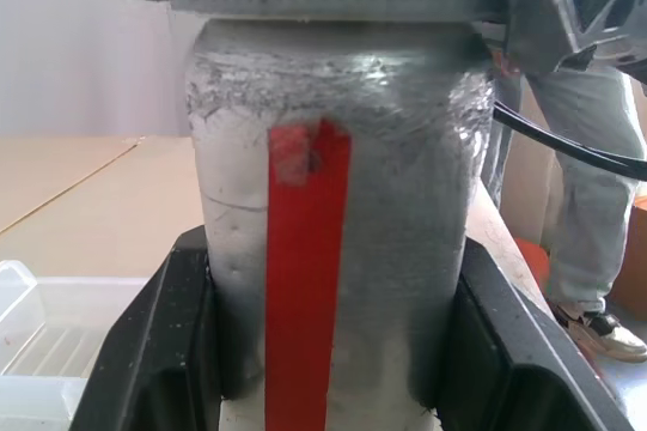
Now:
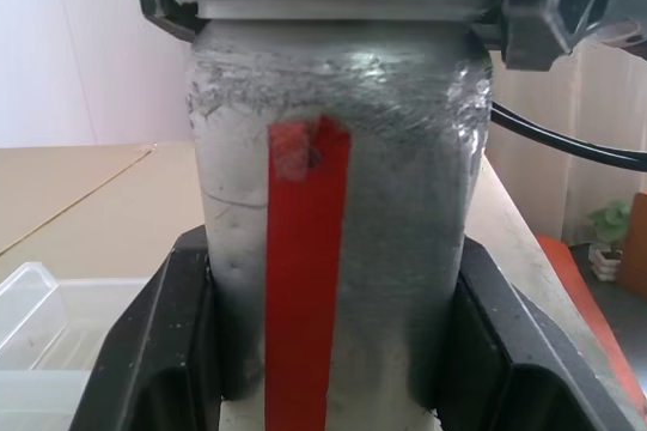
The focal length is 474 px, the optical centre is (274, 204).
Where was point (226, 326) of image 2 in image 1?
on the gripper
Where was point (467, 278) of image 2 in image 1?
on the gripper
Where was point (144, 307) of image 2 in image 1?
on the gripper
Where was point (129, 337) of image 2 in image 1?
on the gripper
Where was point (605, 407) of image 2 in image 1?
on the gripper
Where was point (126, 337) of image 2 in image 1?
on the gripper
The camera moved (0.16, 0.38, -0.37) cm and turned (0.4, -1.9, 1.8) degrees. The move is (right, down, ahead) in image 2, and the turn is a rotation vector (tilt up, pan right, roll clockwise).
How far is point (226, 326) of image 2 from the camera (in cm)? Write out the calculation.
In image 1: it moves with the camera, so can't triangulate
Estimated depth ≈ 7.4 cm
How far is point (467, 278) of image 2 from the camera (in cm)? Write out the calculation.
In image 1: it moves with the camera, so can't triangulate
Estimated depth ≈ 7.1 cm
